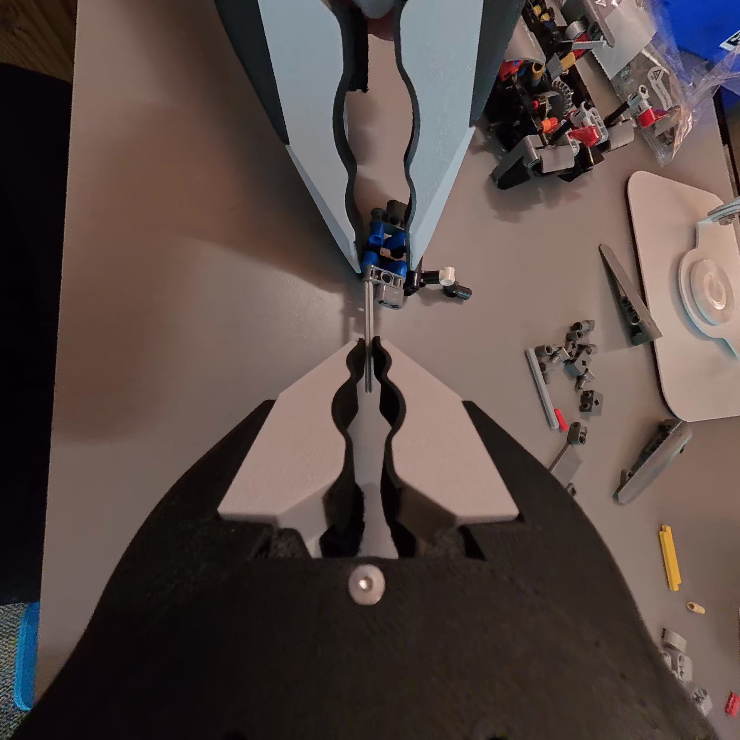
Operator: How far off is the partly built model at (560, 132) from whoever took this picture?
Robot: Its depth is about 197 mm.
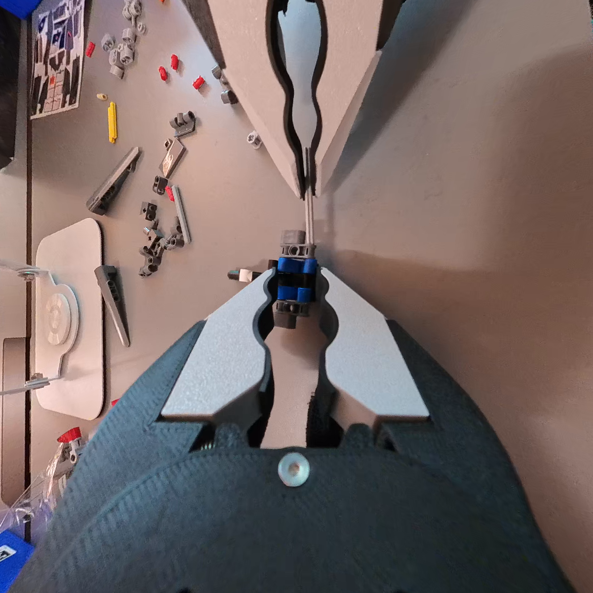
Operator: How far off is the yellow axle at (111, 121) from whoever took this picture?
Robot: Its depth is about 268 mm.
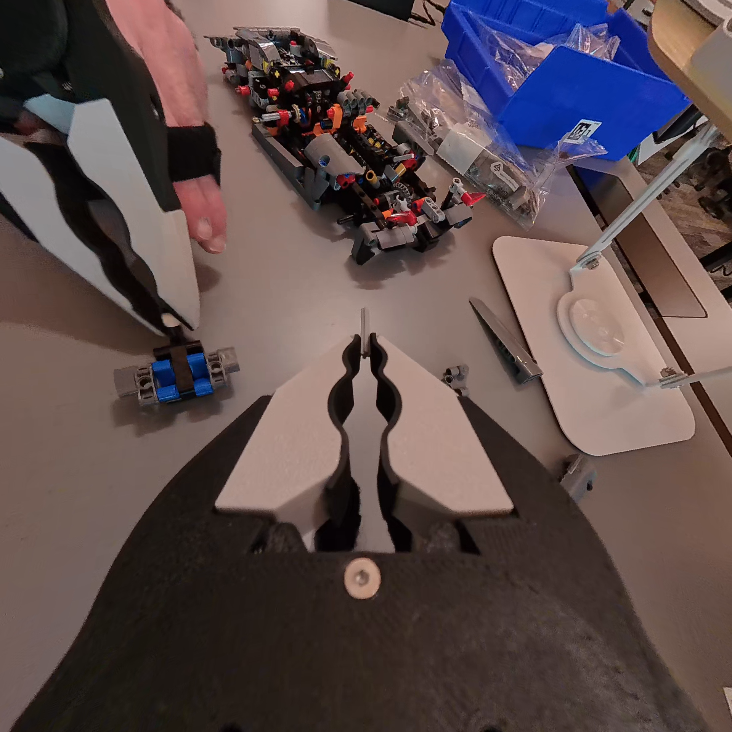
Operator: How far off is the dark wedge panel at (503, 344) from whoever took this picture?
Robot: Its depth is about 256 mm.
